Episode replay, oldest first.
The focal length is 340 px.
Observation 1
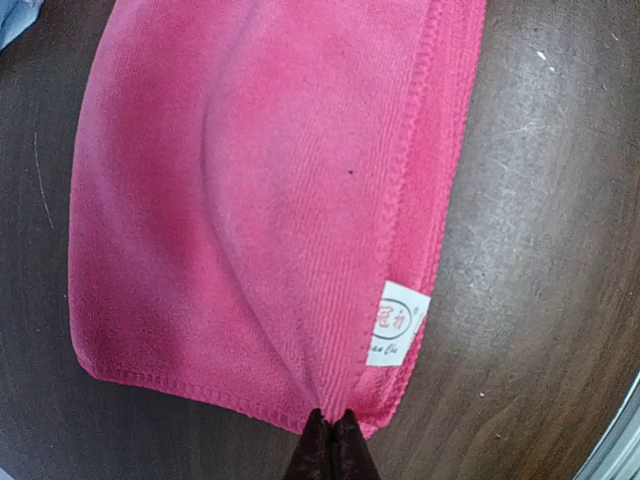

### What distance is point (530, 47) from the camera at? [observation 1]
10.4 cm.

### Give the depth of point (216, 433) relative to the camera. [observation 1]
15.1 cm.

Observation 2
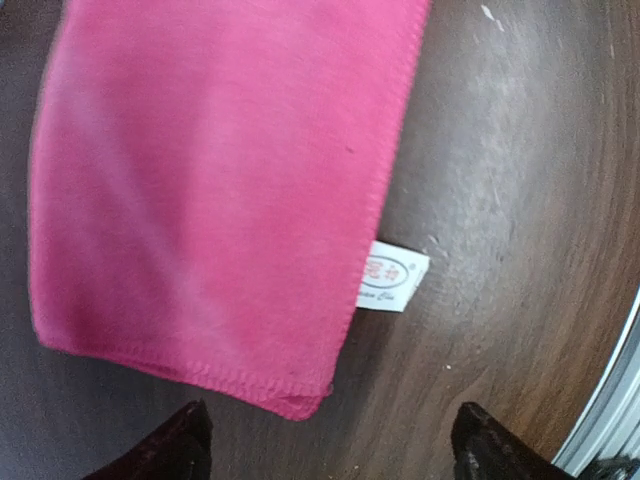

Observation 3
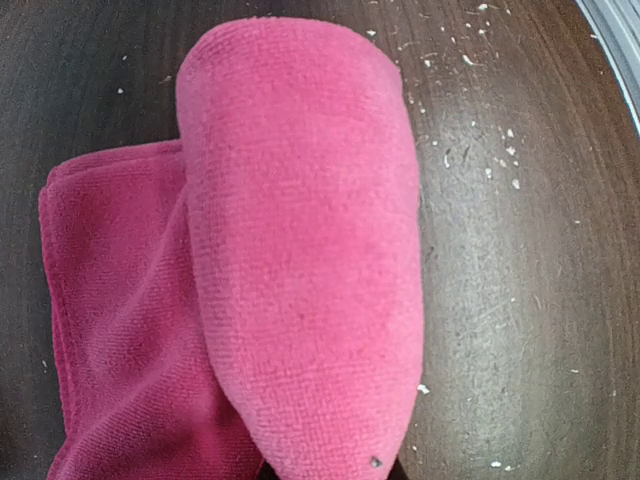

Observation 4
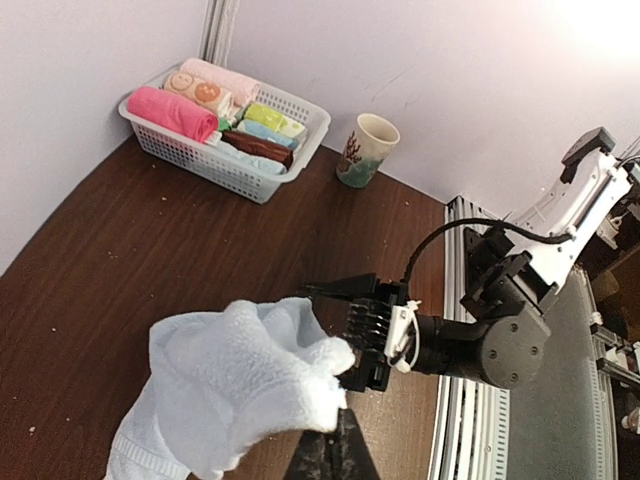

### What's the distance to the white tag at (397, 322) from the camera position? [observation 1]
9.7 cm.

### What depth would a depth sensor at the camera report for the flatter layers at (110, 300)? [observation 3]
9.8 cm.

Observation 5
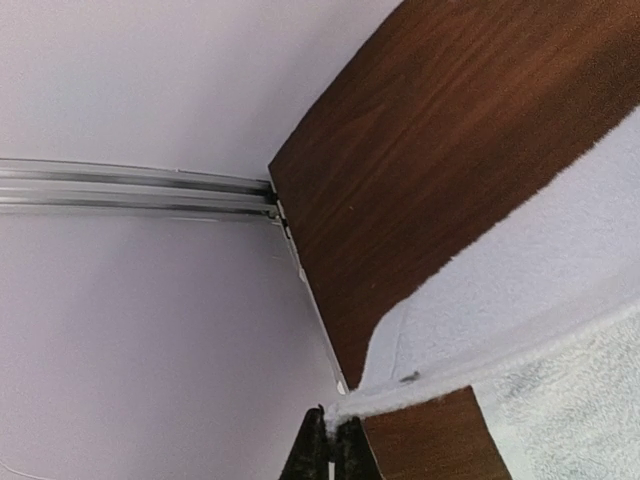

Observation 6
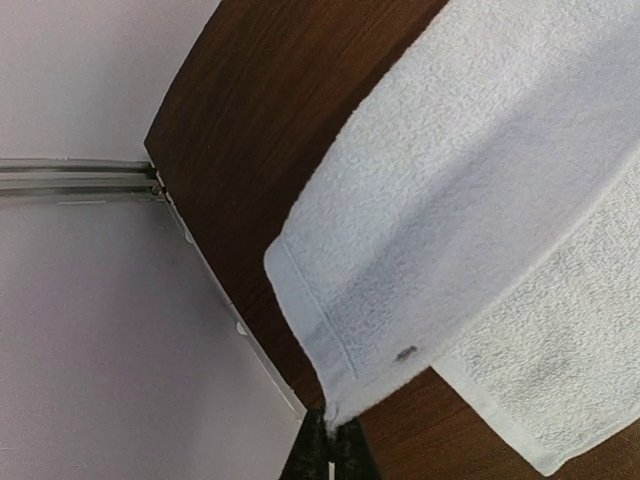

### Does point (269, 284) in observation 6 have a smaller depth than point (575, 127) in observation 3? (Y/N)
N.

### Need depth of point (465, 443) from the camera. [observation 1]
14.1 cm.

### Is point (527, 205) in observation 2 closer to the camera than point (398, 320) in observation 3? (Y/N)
N.

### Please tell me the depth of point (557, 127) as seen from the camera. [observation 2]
11.0 cm.

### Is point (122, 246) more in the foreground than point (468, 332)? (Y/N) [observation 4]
N.

